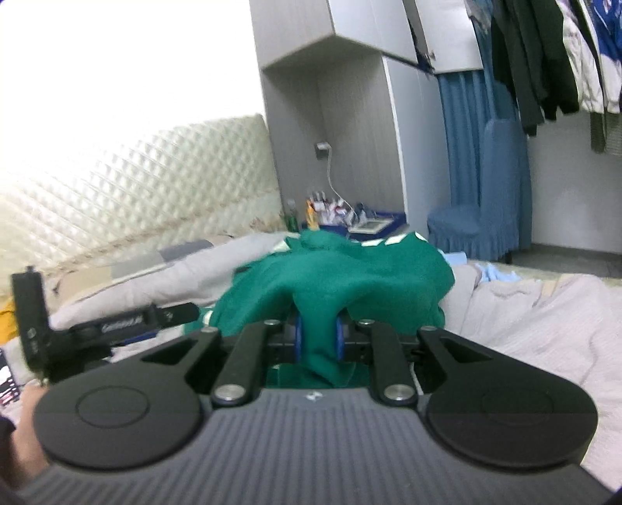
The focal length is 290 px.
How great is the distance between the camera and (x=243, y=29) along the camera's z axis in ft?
3.929

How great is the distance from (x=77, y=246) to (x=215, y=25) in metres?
1.184

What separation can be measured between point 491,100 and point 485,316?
178.3cm

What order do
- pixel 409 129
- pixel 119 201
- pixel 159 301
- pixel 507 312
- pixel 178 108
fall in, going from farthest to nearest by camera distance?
1. pixel 409 129
2. pixel 178 108
3. pixel 119 201
4. pixel 159 301
5. pixel 507 312

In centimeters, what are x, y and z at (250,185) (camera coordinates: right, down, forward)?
(-27.9, -23.6, 123.0)

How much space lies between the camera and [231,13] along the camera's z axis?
3.684ft

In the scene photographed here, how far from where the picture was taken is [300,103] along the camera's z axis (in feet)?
4.738

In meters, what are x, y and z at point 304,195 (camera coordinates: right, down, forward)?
(-0.050, -0.233, 1.525)

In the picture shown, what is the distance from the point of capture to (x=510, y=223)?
1.364m

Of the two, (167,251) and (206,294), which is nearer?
(206,294)

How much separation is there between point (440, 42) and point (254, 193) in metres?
1.698

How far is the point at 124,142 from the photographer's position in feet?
2.769

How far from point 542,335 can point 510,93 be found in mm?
1617

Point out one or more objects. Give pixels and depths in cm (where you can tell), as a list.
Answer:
- blue covered chair (482, 210): 129.0 cm
- green hoodie (334, 280)
- cluttered bedside table (350, 218): 143.7 cm

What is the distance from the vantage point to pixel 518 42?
0.752m

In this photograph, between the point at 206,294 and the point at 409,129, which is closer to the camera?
the point at 206,294

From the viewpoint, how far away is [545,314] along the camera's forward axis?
35.5cm

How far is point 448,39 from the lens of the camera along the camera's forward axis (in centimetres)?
151.5
